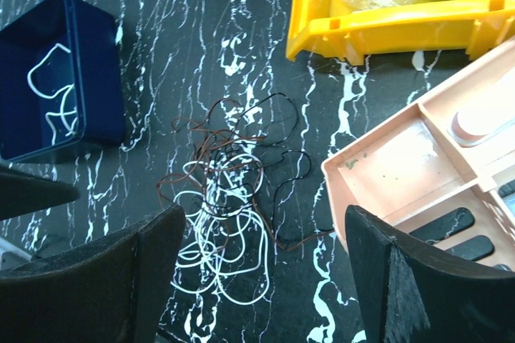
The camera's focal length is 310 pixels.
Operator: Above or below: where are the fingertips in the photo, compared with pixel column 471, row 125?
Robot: Below.
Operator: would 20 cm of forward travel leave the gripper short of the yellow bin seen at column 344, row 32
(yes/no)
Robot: No.
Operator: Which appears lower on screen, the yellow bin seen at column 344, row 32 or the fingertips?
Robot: The fingertips.
